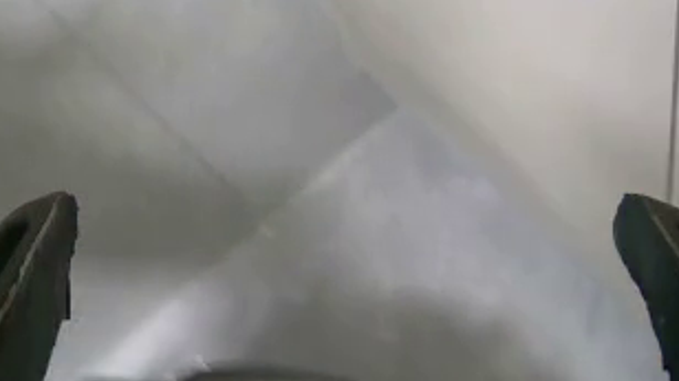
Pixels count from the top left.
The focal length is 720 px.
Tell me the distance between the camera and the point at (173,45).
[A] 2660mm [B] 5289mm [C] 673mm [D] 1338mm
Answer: C
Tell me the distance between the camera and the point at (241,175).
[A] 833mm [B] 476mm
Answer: A
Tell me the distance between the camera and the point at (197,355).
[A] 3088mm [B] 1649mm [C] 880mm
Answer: C
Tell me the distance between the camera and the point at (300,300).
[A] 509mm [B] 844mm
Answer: B
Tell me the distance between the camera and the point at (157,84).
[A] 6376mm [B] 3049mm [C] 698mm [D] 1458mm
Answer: C
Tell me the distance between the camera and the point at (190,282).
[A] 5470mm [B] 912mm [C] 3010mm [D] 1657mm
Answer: B
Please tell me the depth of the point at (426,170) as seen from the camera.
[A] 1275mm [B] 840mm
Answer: B
